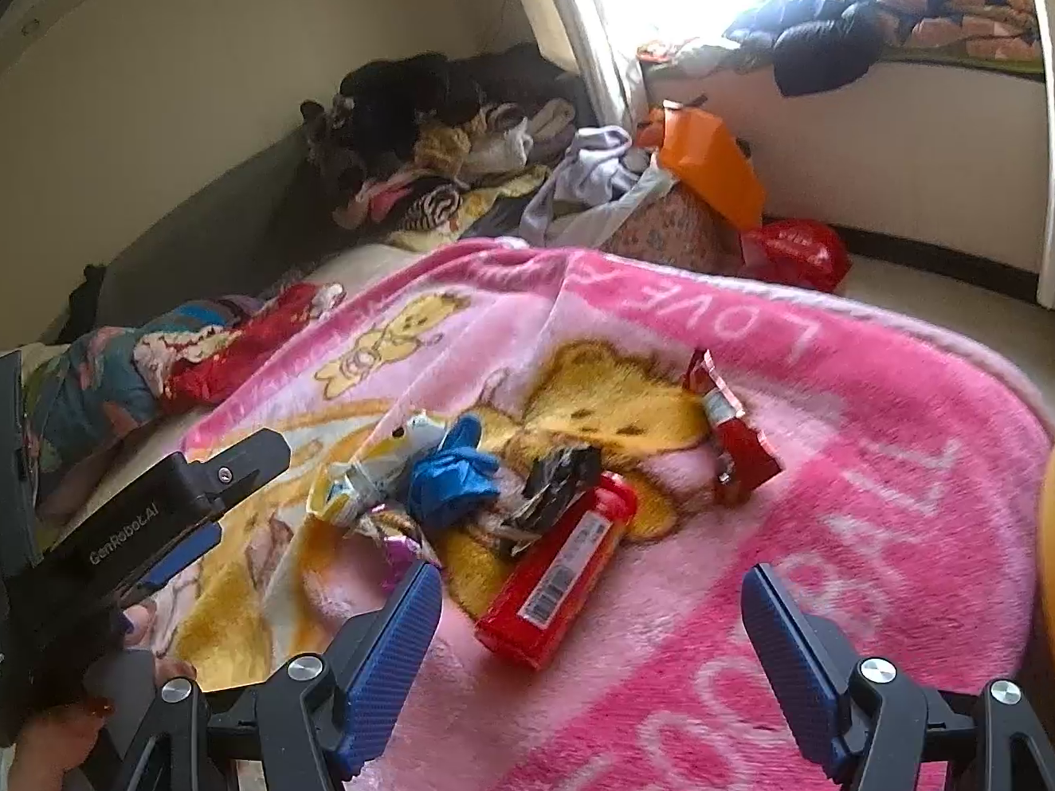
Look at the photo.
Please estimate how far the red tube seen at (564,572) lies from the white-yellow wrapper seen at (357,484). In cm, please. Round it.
Roughly 16 cm

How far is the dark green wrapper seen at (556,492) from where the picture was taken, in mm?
Roughly 194 mm

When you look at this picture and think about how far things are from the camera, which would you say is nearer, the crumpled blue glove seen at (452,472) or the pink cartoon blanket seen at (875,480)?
The pink cartoon blanket

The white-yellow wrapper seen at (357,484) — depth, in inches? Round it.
Roughly 11 in

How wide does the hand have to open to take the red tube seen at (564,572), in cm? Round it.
Roughly 3 cm

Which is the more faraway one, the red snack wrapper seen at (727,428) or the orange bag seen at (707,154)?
The orange bag

